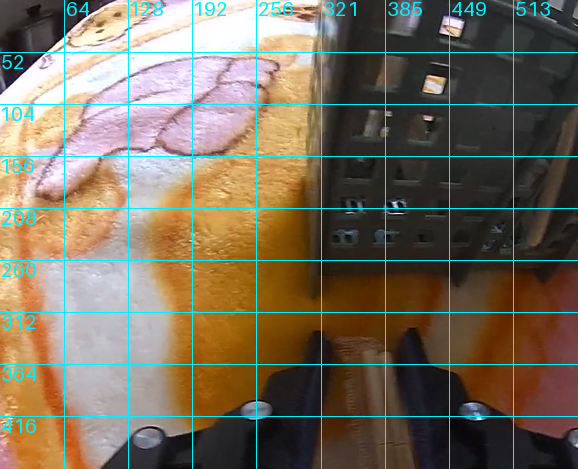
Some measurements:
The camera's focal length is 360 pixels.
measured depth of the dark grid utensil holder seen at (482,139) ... 8.3 centimetres
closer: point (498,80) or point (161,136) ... point (498,80)
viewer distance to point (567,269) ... 14.0 centimetres
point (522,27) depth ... 5.7 centimetres
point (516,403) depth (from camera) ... 10.0 centimetres
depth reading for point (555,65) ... 6.2 centimetres
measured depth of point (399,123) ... 8.1 centimetres
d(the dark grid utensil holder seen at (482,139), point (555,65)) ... 2.9 centimetres
